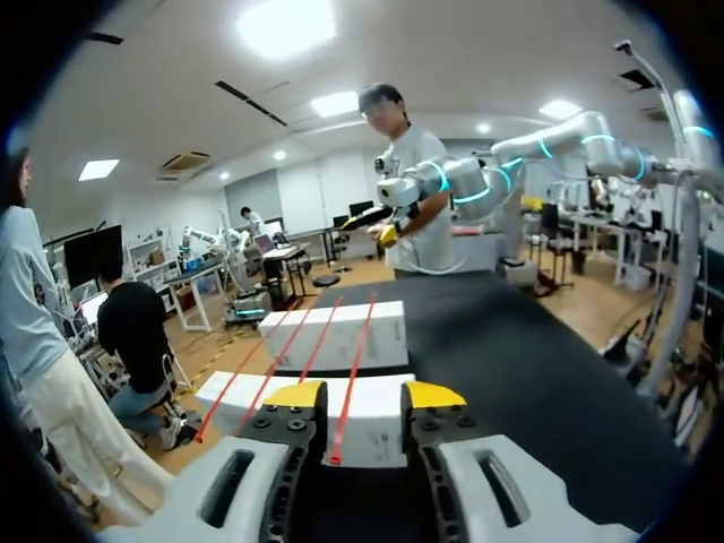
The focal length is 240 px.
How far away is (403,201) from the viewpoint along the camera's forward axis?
55.3 cm

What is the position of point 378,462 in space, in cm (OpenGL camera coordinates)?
(1.3, -21.6, -22.4)

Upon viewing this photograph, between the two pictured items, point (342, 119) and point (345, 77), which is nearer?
point (345, 77)

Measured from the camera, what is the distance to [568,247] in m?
3.206

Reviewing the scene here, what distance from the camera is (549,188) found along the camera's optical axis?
385.3 centimetres

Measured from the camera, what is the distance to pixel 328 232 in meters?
4.652

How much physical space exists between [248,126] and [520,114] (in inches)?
181.03

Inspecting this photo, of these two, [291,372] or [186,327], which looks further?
[186,327]

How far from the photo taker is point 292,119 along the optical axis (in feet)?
9.349

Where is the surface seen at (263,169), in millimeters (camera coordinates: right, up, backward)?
(-2426, 2570, -4784)

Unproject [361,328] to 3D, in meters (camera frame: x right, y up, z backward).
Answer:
(-0.010, -0.086, -0.412)

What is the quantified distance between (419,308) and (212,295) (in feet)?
16.255

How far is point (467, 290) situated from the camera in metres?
0.724

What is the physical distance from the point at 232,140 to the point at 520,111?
16.080ft

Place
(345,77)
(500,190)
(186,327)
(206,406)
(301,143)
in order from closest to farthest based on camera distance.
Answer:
1. (206,406)
2. (500,190)
3. (345,77)
4. (186,327)
5. (301,143)

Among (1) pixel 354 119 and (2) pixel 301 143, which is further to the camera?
(2) pixel 301 143

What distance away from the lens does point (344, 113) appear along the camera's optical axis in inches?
120.53

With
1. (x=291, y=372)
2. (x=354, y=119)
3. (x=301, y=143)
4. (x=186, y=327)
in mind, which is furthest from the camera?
(x=301, y=143)

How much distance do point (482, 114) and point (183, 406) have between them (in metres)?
5.449

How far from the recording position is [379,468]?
228mm

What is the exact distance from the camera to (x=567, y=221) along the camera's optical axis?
304.2 centimetres

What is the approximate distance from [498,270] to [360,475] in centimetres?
254.4

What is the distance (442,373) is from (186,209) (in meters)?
5.859
